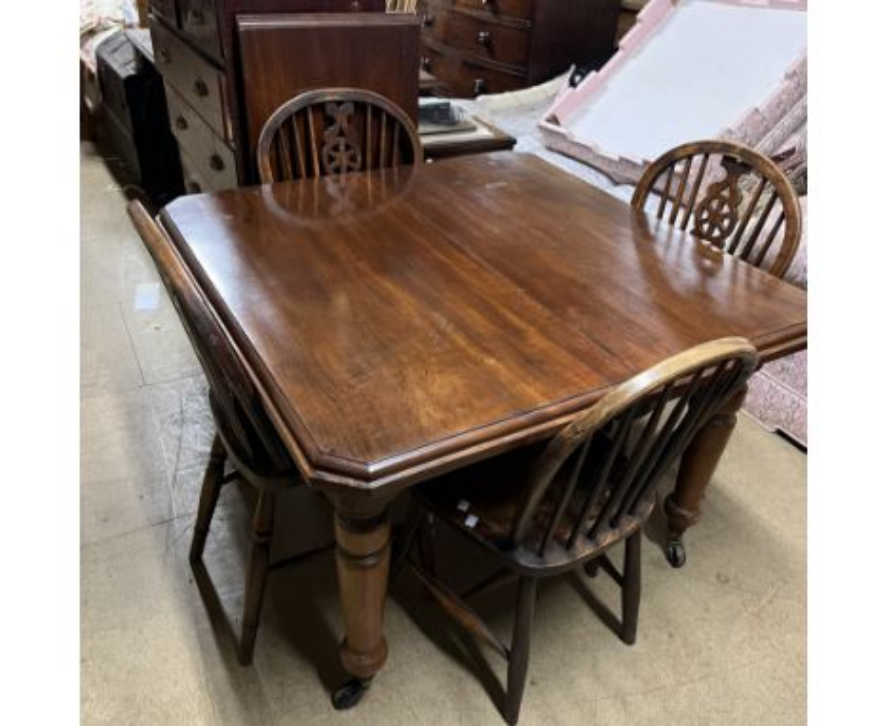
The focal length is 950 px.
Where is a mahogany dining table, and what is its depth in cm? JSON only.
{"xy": [456, 329], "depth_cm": 186.3}
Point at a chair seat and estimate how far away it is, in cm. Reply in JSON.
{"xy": [500, 504], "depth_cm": 193.9}
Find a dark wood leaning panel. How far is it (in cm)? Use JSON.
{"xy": [327, 59], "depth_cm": 260.8}
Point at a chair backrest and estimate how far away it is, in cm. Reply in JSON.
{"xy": [215, 356], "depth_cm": 164.6}
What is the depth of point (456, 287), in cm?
200.6
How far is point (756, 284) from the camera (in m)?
2.10
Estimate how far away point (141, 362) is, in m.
3.10
